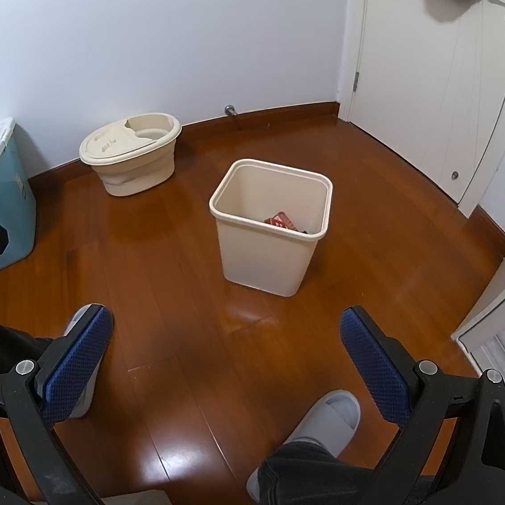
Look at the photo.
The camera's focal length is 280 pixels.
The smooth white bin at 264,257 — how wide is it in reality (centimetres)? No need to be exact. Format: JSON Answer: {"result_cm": 21}
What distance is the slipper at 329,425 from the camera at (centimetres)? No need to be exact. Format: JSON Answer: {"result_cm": 40}
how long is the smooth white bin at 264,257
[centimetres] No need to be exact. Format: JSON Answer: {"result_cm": 31}
